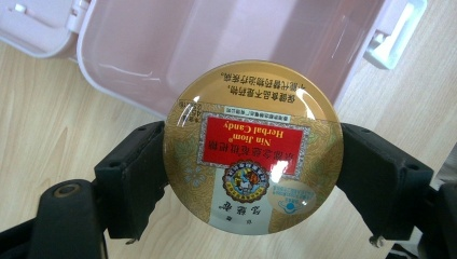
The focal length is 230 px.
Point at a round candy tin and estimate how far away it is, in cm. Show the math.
Position in the image: (252, 142)
Edges: (164, 147), (342, 147)
Apparent span = 342 - 164 = 178 px
Real span ≈ 6.7 cm
Depth = focal length * real span / apparent span = 230 * 6.7 / 178 = 8.7 cm
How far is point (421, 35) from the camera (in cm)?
23.5
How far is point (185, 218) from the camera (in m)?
0.28
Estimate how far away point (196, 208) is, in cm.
9.3
